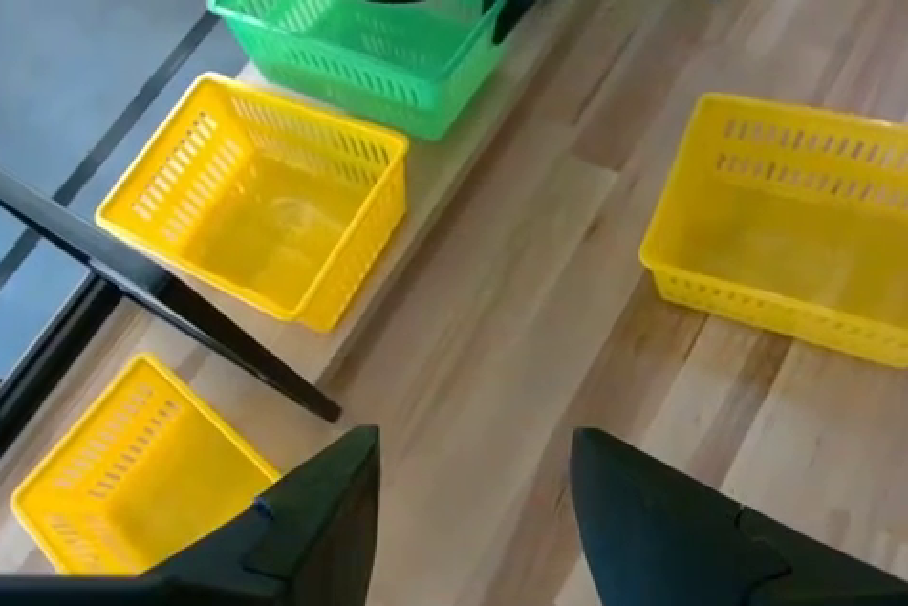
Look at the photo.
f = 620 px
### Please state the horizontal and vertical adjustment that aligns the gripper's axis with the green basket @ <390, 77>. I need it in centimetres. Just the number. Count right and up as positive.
[-3.3, 8.1]

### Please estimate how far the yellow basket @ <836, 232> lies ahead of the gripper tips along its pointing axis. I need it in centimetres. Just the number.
25.8

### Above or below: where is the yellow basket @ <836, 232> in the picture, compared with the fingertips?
above

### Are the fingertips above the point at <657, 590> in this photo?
yes

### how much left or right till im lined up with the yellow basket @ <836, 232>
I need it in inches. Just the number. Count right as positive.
8.7

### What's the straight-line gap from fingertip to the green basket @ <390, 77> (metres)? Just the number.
0.287

